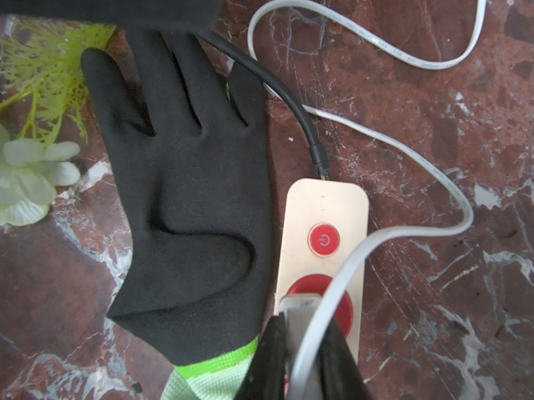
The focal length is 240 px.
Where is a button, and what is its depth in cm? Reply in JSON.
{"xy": [323, 239], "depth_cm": 12.8}
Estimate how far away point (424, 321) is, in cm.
15.5
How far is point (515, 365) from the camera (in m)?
0.154
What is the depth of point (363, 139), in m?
0.167
